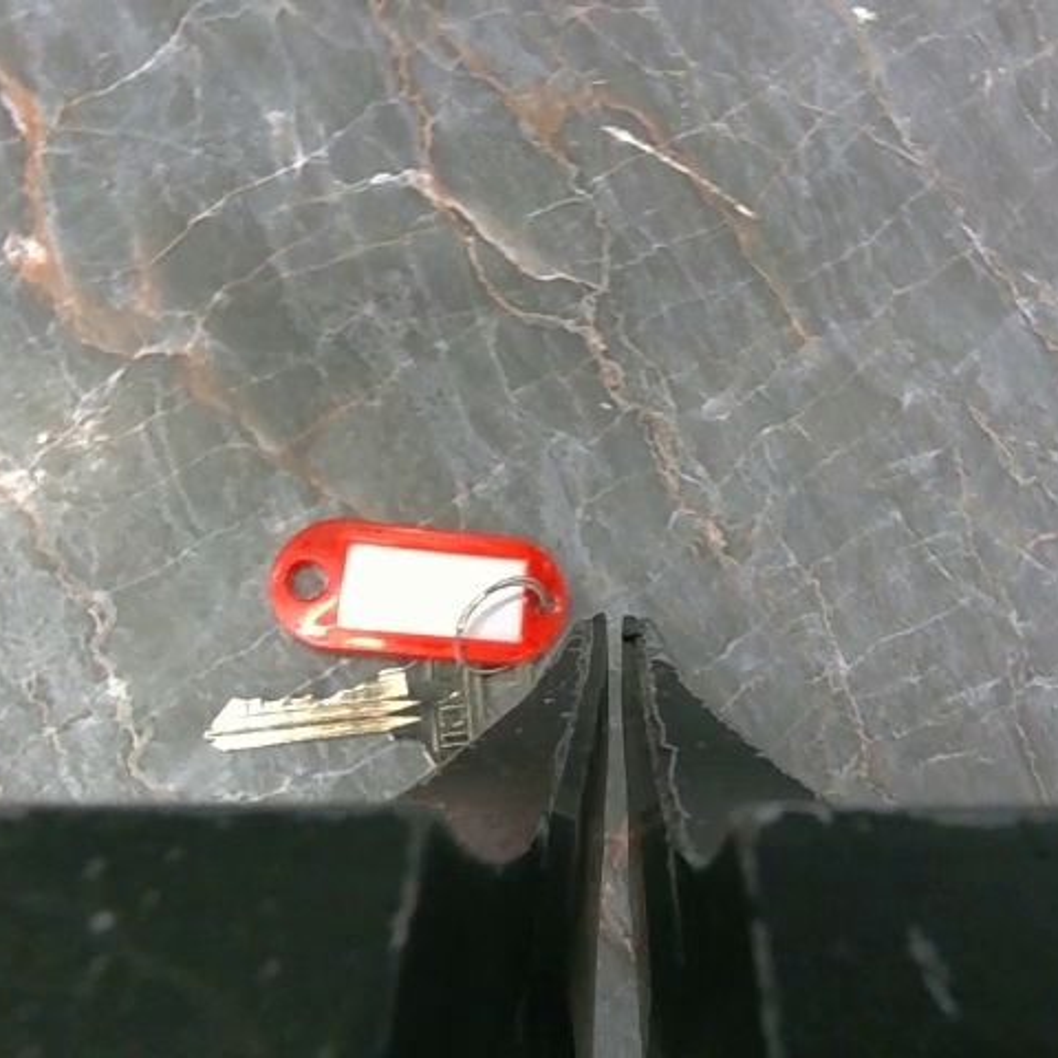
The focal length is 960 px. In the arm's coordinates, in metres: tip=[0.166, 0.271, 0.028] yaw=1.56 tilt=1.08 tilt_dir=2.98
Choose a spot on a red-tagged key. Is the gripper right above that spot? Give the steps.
Red-tagged key: at (378, 585)
Spot straight below the gripper: (583, 645)
Error right in the picture ≈ -0.036 m
Error up in the picture ≈ 0.010 m
Picture right, in the arm's axes = (cos(yaw), sin(yaw)) = (cos(1.56), sin(1.56)) = (0.011, 1.000)
Picture up, in the arm's axes = (-sin(yaw), cos(yaw)) = (-1.000, 0.011)
Move = error right × picture right + error up × picture up = -0.036 × (0.011, 1.000) + 0.010 × (-1.000, 0.011) = (-0.010, -0.036) m
Goal = tip + move = (0.166, 0.271) + (-0.010, -0.036) = (0.156, 0.235) m
Length of the move = √((-0.010)² + (-0.036)²) = 0.037 m
Lined up (within 0.02 m)? 0.037 ≥ 0.02, so no
